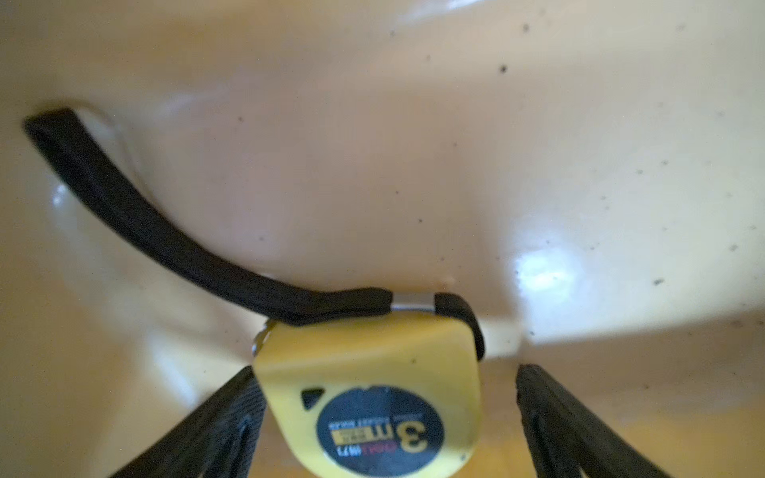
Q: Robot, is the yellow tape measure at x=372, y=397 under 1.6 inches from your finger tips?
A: yes
